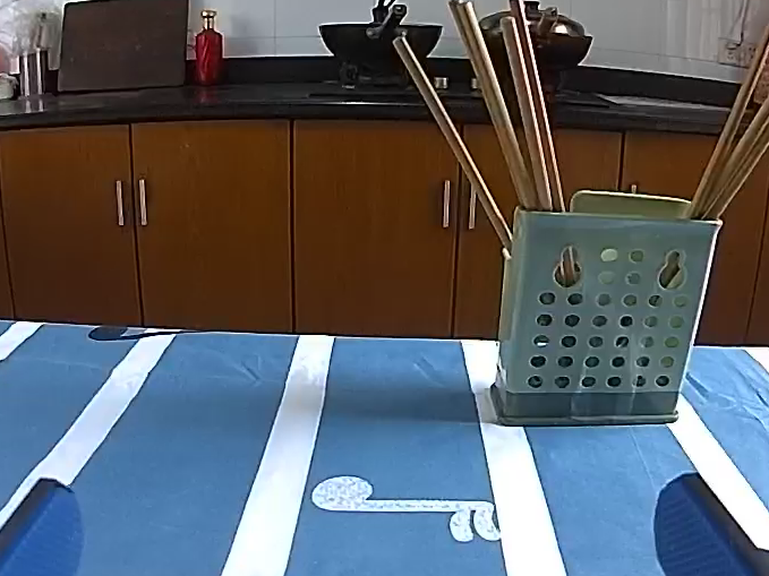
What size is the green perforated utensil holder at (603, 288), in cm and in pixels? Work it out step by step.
Physical size: about 15.3 cm
Opposite edges: (596, 422), (616, 193)
Size in pixels = sqrt((616 - 596)^2 + (422 - 193)^2) = 230 px
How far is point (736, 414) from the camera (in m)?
0.451
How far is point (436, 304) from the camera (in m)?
1.639
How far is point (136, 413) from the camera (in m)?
0.440
